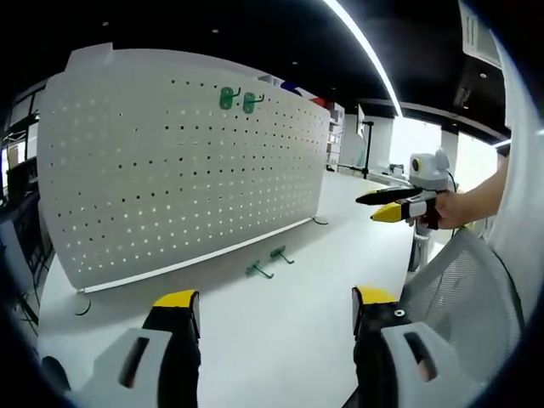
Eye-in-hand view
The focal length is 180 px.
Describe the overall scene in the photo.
A white perforated board stands on a white table, with two green hooks mounted near its top and two more lying on the table in front. Gripper jaws with yellow tips reach in from the bottom, and a person's hand on the right holds another yellow-and-black tipped device. The room behind has a dark ceiling with a bright strip light.
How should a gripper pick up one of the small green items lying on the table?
Pinch it gently, keeping its prong clear
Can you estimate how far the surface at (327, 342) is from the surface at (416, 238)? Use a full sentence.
In the real scene, the surface at (416, 238) and the surface at (327, 342) are separated by 826 mm, point to point.
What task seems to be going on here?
Putting hooks on a pegboard
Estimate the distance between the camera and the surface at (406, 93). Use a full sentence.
Seen from the camera, the surface at (406, 93) lies at a depth of 2862 mm.
